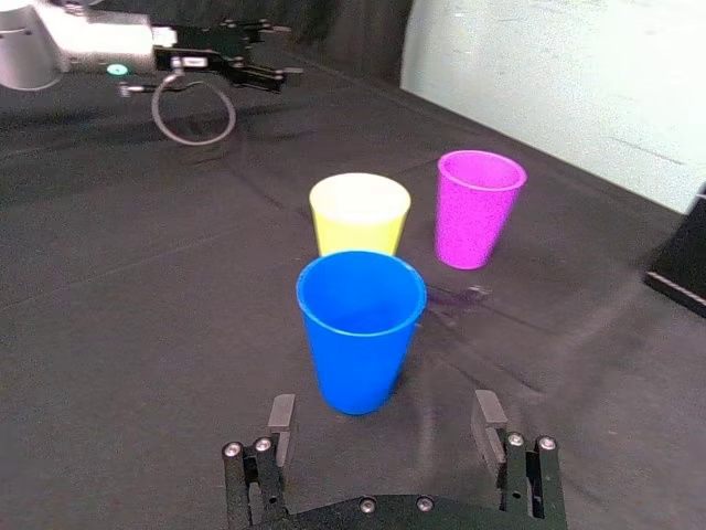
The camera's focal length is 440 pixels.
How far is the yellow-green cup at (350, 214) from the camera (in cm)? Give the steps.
Actual span ≈ 5.8 cm
Edge pixels: (313, 214), (406, 214)
Apparent span = 406 - 313 = 93 px
Depth = focal length * actual span / apparent span = 440 * 5.8 / 93 = 27.4 cm
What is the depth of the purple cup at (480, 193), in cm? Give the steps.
Actual span ≈ 9.4 cm
Edge pixels: (478, 267), (482, 151)
Apparent span = sqrt((482 - 478)^2 + (267 - 151)^2) = 116 px
Depth = focal length * actual span / apparent span = 440 * 9.4 / 116 = 35.7 cm
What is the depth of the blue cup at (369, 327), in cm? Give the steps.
Actual span ≈ 8.7 cm
Edge pixels: (351, 251), (387, 398)
Apparent span = sqrt((387 - 351)^2 + (398 - 251)^2) = 151 px
Depth = focal length * actual span / apparent span = 440 * 8.7 / 151 = 25.4 cm
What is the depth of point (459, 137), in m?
0.573
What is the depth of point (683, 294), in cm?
33.7
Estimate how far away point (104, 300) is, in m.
0.314
